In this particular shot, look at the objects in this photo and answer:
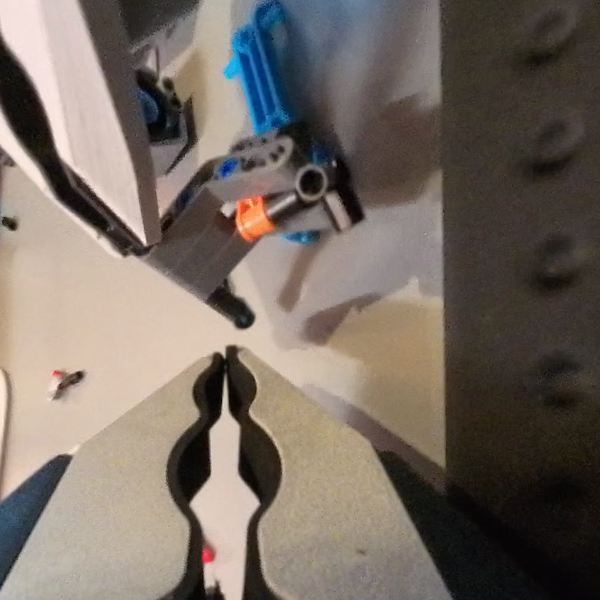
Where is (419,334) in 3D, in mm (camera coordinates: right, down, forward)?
(29, 11, 142)

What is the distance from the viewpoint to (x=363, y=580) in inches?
2.64

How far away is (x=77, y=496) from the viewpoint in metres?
0.08

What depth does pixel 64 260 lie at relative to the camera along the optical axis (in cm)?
31.5

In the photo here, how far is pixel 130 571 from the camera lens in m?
0.06

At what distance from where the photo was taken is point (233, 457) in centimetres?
17.7

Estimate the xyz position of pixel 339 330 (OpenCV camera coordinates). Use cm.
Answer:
(1.0, 1.1, 16.0)

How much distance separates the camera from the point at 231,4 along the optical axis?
0.780 ft

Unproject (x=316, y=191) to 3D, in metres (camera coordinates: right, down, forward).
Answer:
(0.002, -0.022, 0.124)

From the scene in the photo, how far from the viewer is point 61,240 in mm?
326

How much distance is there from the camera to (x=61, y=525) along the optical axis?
70mm

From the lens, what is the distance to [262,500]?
0.10 metres
